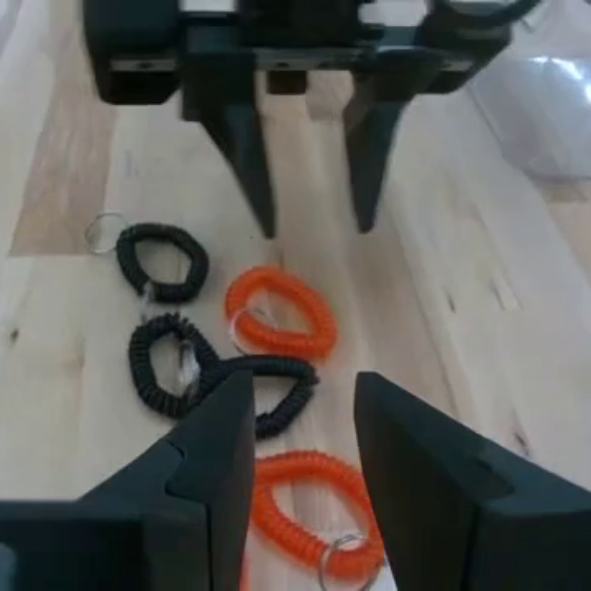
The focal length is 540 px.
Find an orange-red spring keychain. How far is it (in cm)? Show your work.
Position in the image: (288, 343)
Edges: (228, 288), (335, 342)
Size in the image = √((335 − 228)² + (342 − 288)²) = 120 px
Actual size ≈ 5.8 cm
Distance from the camera = focal length × actual size ÷ size in the image = 540 × 5.8 ÷ 120 = 26.1 cm
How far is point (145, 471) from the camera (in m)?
0.065
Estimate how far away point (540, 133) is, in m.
0.360
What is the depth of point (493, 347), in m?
0.253
